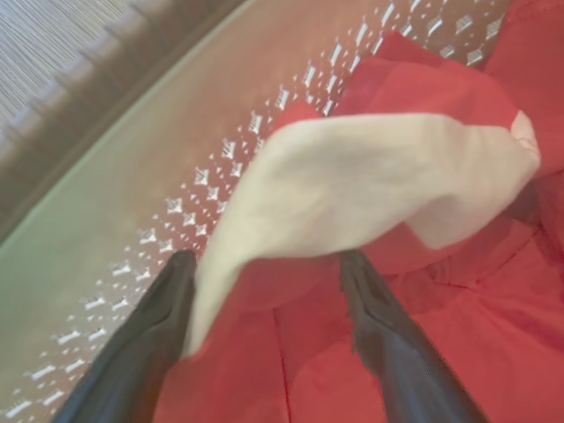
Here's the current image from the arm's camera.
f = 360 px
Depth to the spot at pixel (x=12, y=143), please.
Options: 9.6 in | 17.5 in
9.6 in
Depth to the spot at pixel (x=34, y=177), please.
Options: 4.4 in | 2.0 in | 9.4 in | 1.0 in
9.4 in
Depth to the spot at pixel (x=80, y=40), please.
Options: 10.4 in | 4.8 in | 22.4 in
10.4 in
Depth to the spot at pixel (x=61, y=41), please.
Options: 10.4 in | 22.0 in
10.4 in
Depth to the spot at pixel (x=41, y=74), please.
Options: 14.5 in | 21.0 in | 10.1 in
10.1 in
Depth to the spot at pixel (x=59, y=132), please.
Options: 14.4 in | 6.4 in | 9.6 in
9.6 in
